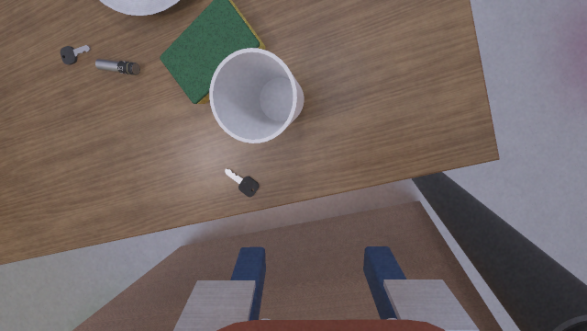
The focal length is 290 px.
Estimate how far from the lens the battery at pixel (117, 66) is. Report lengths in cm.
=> 34 centimetres.
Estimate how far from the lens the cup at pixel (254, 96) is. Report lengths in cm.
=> 31 centimetres.
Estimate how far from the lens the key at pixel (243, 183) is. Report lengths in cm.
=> 34 centimetres.
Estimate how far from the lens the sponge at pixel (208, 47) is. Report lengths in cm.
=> 30 centimetres.
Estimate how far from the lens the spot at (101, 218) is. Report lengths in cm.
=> 40 centimetres.
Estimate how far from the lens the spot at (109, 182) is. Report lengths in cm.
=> 39 centimetres.
